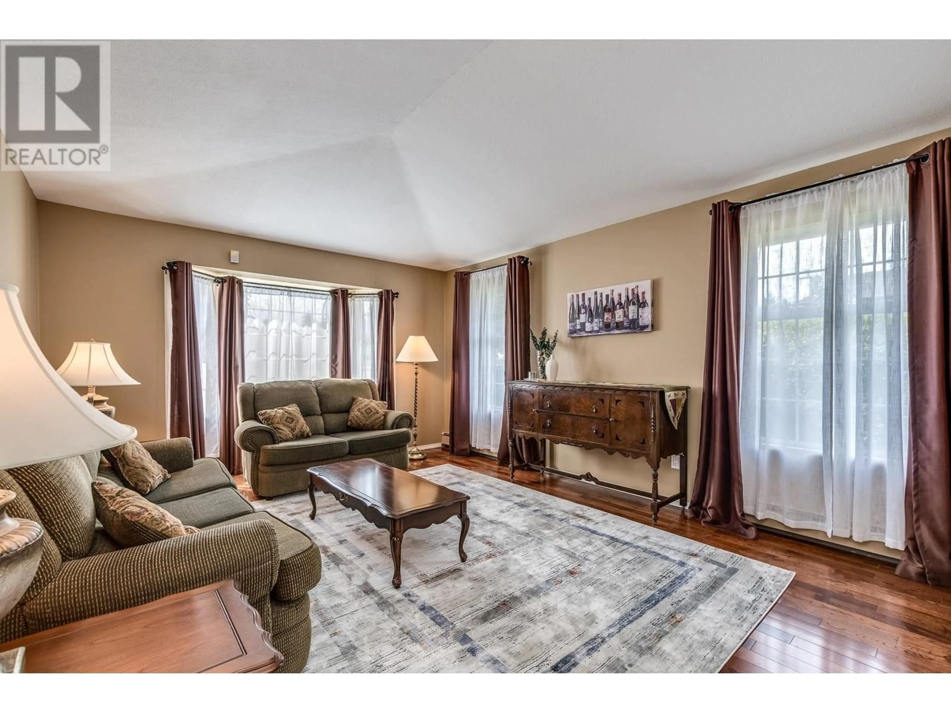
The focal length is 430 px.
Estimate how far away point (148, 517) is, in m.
1.559
